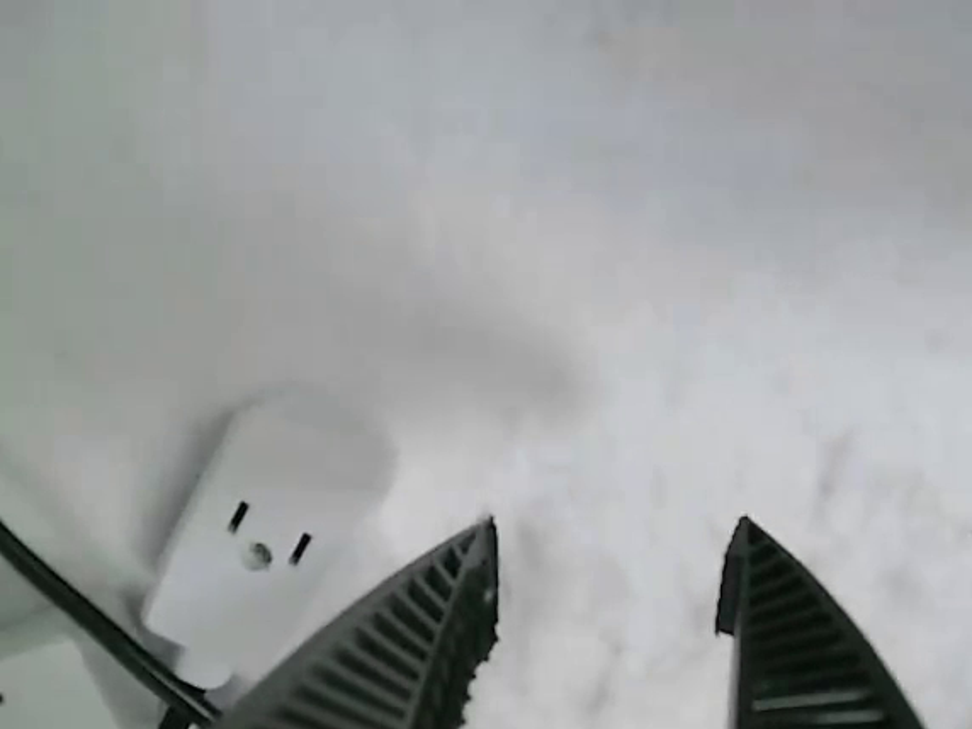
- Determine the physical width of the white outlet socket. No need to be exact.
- 3 centimetres.
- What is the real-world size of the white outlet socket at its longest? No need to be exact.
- 6 centimetres.
